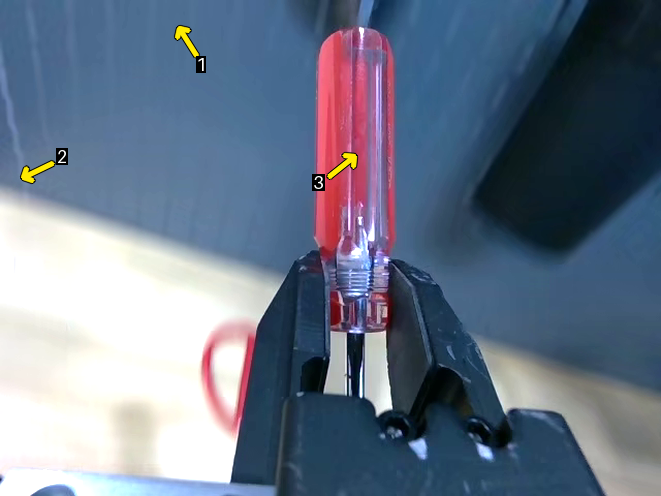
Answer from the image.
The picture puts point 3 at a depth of one hundred twelve millimetres.
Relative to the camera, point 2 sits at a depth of three hundred sixteen millimetres.
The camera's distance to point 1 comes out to two hundred thirty-seven millimetres.
